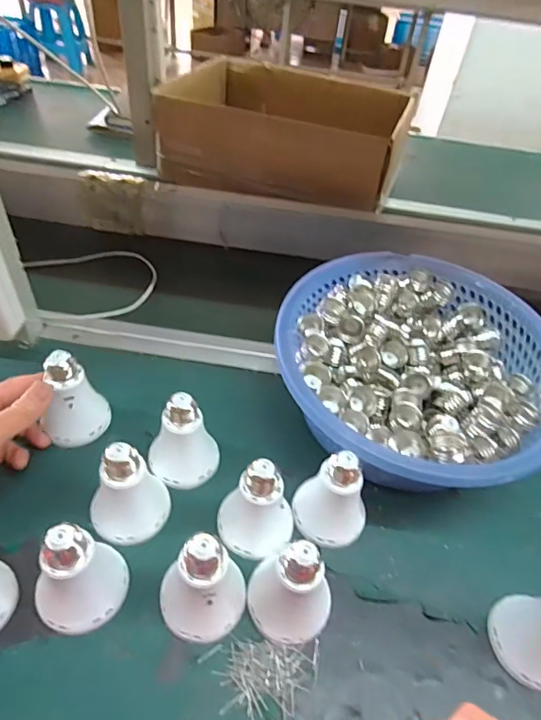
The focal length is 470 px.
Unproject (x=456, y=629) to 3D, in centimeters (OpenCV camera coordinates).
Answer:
(14.8, 21.3, 37.0)

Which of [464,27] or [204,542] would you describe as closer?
[204,542]

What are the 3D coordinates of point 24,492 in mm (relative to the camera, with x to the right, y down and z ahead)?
(-221, 119, 420)

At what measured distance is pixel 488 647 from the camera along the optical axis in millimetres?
362

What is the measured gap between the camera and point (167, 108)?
761mm

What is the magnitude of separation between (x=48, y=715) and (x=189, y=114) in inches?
30.83

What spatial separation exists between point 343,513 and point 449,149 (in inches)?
40.14

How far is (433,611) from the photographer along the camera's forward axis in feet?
1.232

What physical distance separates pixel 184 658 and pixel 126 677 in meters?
0.041

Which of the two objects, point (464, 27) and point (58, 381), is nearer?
point (58, 381)

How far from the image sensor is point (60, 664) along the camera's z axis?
0.327m

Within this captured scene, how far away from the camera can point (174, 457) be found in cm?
43.2

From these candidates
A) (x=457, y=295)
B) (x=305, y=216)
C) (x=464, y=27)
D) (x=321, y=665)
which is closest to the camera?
(x=321, y=665)

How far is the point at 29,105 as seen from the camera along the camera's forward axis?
110.9 centimetres

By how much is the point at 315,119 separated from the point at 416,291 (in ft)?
2.014

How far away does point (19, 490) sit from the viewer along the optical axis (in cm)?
41.9

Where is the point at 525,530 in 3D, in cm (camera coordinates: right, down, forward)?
(24.1, 16.1, 44.2)

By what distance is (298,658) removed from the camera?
343 mm

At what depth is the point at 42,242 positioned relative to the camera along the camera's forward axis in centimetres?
87.7

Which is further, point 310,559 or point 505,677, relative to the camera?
point 505,677

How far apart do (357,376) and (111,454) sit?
234 millimetres

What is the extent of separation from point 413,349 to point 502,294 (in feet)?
0.386

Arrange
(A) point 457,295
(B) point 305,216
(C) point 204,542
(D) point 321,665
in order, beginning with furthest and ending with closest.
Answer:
(B) point 305,216
(A) point 457,295
(D) point 321,665
(C) point 204,542
